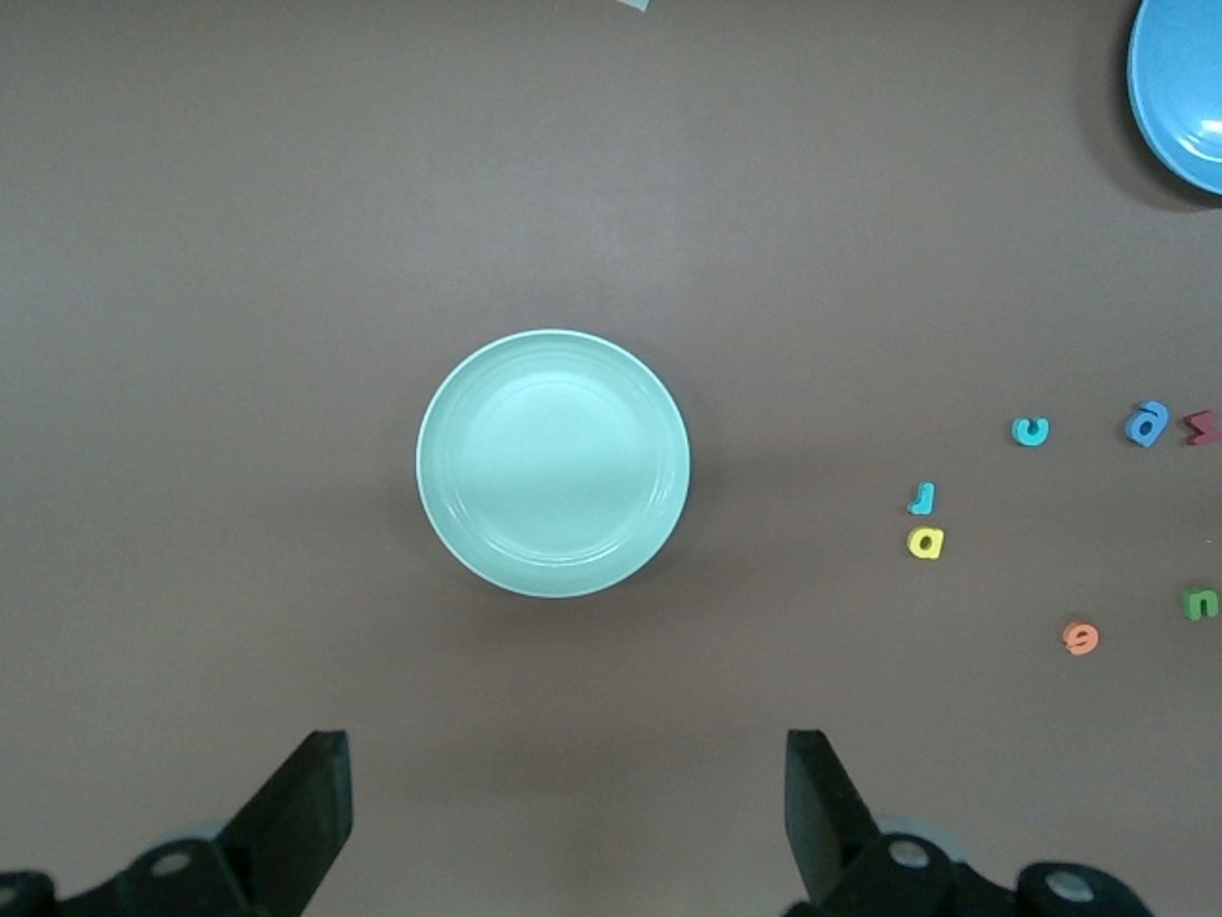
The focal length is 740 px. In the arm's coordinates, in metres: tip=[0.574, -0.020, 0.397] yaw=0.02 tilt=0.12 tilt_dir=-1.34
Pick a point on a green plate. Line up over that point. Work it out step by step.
Green plate: pixel (554, 459)
Where the gripper would land: (589, 441)
Error right in the image ~ -0.026 m
Error up in the image ~ -0.012 m
Image right, in the arm's axes = (cos(yaw), sin(yaw)) = (cos(0.02), sin(0.02)) = (1.000, 0.020)
Image up, in the arm's axes = (-sin(yaw), cos(yaw)) = (-0.020, 1.000)
Move = error right * image right + error up * image up = -0.026 * (1.000, 0.020) + (-0.012) * (-0.020, 1.000) = (-0.026, -0.013) m
Goal = tip + move = (0.574, -0.020) + (-0.026, -0.013) = (0.548, -0.033) m
Length of the move = sqrt((-0.026)**2 + (-0.013)**2) = 0.029 m
Lined up already (within 0.02 m)? 0.029 >= 0.02, so no
